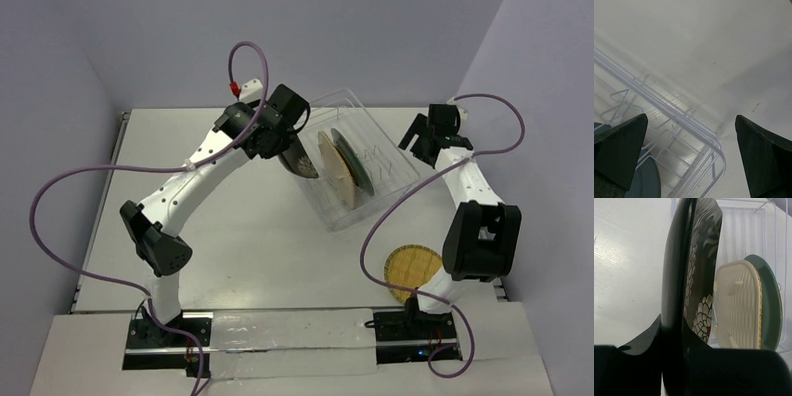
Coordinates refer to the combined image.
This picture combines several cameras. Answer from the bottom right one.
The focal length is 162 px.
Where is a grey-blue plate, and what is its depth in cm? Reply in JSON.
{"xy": [772, 306], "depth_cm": 25.8}
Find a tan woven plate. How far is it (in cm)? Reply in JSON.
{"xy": [738, 308], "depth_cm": 28.1}
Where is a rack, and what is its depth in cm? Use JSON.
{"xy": [746, 222], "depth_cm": 45.5}
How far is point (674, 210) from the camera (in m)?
0.398
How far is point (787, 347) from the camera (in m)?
0.541
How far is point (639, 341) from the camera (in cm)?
8.6
